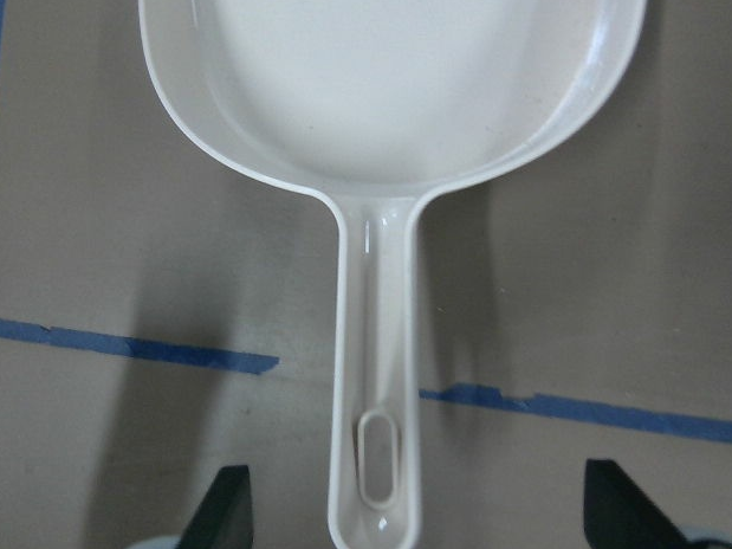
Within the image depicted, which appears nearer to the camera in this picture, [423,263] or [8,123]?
[423,263]

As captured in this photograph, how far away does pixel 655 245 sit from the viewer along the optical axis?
23.6 cm

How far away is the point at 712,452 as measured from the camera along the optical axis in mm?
228

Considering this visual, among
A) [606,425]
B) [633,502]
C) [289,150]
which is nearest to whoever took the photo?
[633,502]

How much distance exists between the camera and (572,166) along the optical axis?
0.24 m

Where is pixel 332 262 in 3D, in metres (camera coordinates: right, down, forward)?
(-0.015, -0.006, 0.254)

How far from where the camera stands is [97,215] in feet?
0.89

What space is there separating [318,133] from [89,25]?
133mm

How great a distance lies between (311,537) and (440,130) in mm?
193

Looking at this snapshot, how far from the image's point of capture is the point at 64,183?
0.27 meters

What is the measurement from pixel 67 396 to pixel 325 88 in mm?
193

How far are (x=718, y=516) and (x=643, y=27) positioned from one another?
0.21m

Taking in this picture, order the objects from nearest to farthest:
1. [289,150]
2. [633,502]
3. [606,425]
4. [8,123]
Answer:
[633,502] < [606,425] < [289,150] < [8,123]

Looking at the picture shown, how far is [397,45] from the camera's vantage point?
0.25 metres

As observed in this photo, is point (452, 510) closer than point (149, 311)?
Yes

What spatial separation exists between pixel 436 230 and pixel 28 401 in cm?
21.4

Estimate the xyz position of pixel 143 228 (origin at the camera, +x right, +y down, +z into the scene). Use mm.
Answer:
(-107, -22, 268)

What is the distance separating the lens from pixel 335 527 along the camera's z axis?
0.539 ft

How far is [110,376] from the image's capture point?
0.870ft

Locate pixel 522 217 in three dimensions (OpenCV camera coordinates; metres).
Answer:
(0.069, -0.025, 0.243)

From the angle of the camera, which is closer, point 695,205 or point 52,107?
point 695,205

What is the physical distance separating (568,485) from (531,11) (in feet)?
0.69

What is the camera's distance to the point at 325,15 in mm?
260
